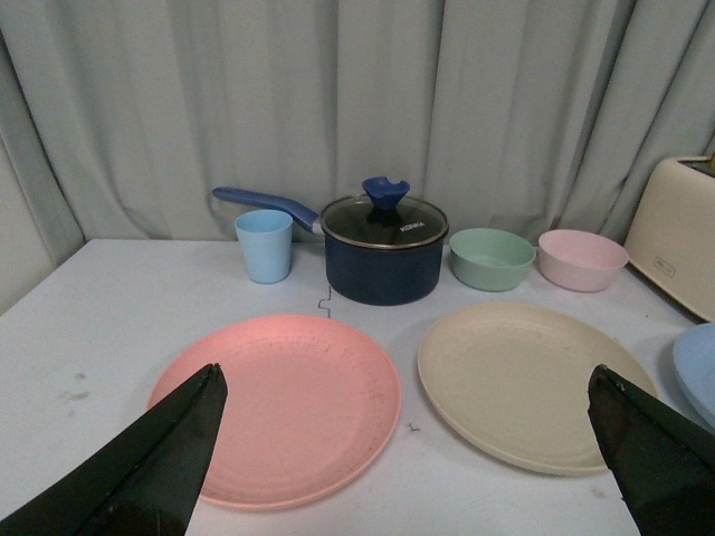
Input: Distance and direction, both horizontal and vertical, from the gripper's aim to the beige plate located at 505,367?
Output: 148 mm to the right, 250 mm down
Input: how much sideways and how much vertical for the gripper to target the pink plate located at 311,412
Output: 51 mm to the left, 249 mm down
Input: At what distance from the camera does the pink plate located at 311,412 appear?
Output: About 414 mm
